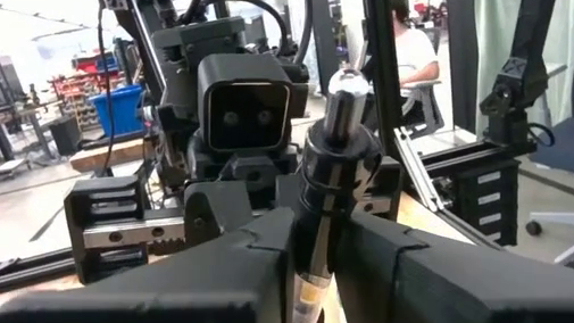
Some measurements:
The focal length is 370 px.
**how far past point (x=471, y=264) is point (x=530, y=177), depth-wise
(Unit: millimetres)**
2196

**Verify: point (x=35, y=217) has smaller depth from the camera than point (x=186, y=126).**
No

**Give me the range from the camera to point (x=484, y=164). (Unit: millimetres)**
668

**Estimate depth: point (x=86, y=123). (Unit: millimetres)**
4967

**From this vantage point, how far off is point (x=209, y=131) (millimetres)?**
198

**What's the distance between point (x=86, y=123) and point (x=186, y=126) (millimetres)?**
5388

**what is distance between point (x=471, y=264) and point (x=35, y=217)
(Unit: millimetres)**
3917

**Could you tell me how far apart point (x=484, y=164) and point (x=209, y=131) really are (millimetres)?**
618

